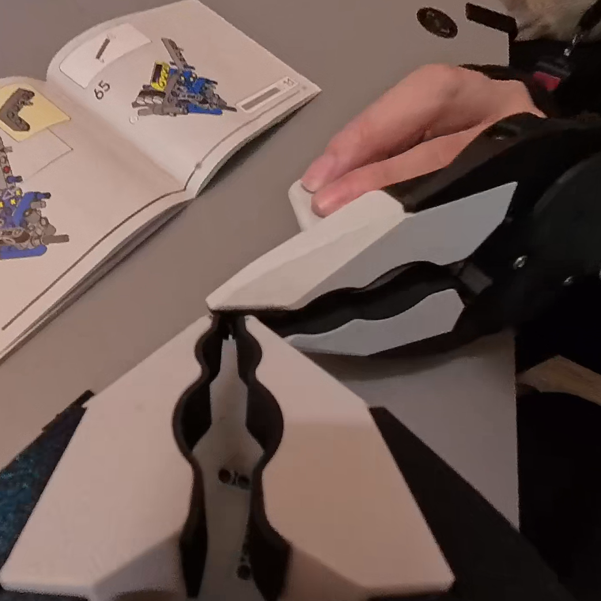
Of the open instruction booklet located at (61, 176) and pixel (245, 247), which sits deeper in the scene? pixel (245, 247)
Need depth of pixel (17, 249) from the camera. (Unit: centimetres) 18.9 cm
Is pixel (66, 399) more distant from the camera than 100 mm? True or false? true
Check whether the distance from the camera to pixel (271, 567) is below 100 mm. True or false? true
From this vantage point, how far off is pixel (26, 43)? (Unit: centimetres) 26.2 cm
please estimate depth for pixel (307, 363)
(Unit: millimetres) 112 mm
